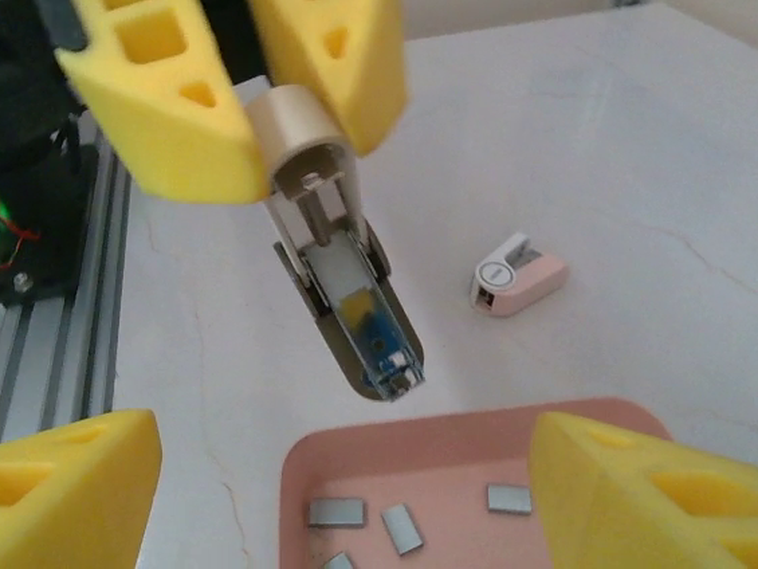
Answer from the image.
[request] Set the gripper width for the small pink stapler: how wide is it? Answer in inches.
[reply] 2.2 inches
